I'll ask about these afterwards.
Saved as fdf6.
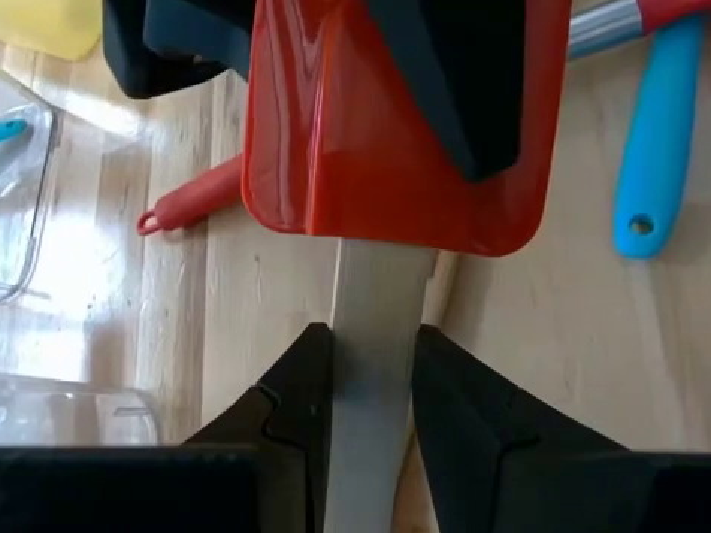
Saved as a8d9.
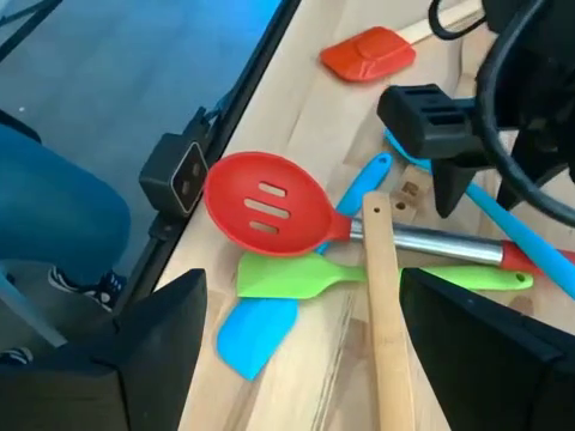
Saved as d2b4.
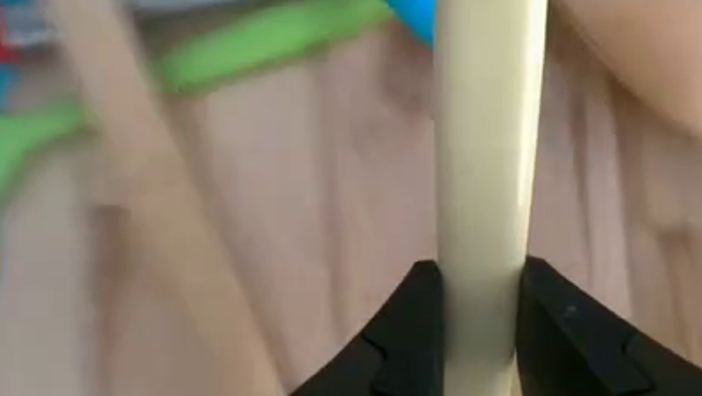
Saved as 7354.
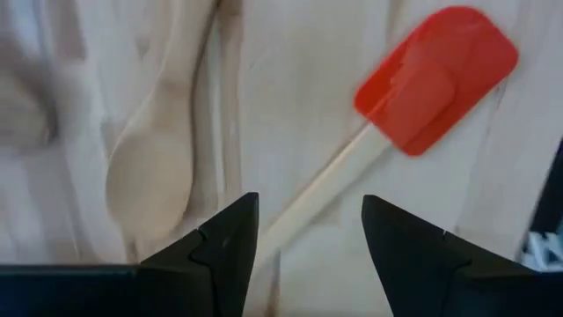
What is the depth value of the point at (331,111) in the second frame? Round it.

0.37 m

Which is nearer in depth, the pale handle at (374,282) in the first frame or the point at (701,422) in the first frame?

the pale handle at (374,282) in the first frame

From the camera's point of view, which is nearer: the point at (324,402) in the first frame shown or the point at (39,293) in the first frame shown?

the point at (324,402) in the first frame shown

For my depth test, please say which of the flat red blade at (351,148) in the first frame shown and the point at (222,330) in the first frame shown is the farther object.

the point at (222,330) in the first frame shown

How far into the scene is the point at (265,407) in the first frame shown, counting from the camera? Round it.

0.07 m

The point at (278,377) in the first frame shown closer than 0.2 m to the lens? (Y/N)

Y

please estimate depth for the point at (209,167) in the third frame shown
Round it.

0.20 m

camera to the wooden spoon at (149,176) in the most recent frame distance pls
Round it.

0.21 m

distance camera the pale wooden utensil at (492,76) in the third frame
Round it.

0.08 m

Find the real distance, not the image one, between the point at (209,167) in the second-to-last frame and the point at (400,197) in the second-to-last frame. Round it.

0.07 m

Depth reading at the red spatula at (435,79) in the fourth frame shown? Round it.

0.17 m

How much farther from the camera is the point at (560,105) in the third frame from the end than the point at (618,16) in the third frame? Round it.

0.06 m

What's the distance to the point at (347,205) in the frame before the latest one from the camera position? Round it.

0.19 m

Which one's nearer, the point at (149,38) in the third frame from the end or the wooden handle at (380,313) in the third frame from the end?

the wooden handle at (380,313) in the third frame from the end

